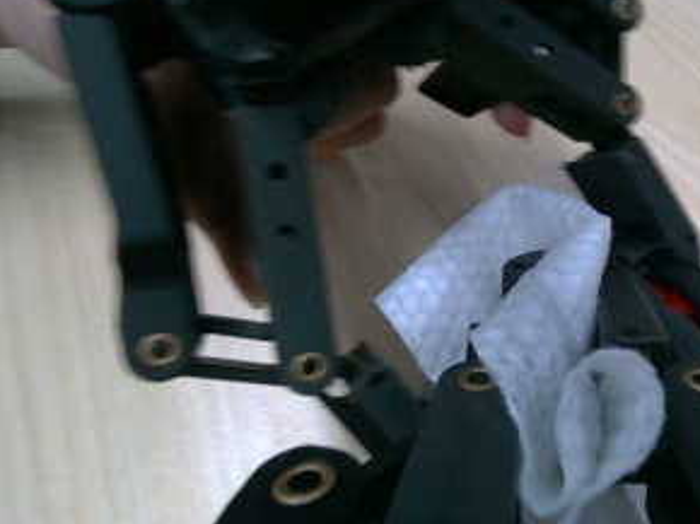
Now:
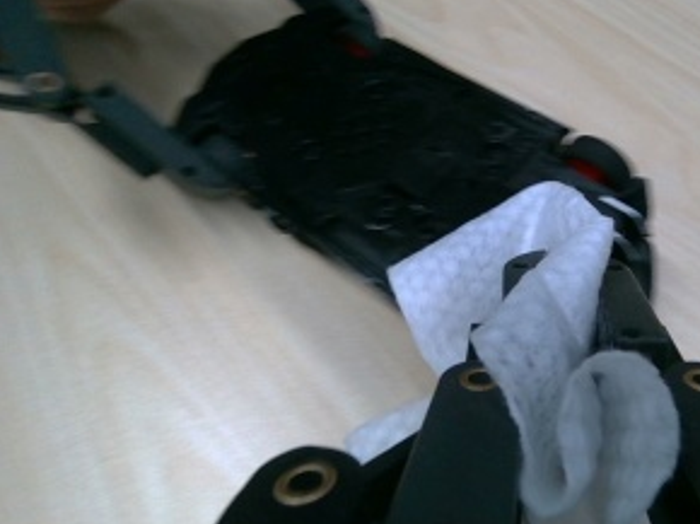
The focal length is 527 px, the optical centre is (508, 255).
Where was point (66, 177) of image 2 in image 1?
hidden
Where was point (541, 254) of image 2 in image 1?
moved
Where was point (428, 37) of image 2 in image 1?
[699, 177]
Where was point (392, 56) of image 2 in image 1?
moved
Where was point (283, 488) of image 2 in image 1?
on the gripper
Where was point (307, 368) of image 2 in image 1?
out of view
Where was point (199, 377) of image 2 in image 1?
out of view
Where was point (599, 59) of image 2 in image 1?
out of view
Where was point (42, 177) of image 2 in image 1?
hidden
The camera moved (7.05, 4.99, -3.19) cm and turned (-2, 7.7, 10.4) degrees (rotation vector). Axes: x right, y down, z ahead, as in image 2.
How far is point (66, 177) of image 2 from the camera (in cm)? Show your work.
Match in image 1: hidden, so can't triangulate
Estimated depth ~ 18.0 cm
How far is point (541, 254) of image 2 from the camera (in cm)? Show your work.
Match in image 1: it moved, so can't triangulate
Estimated depth ~ 9.2 cm
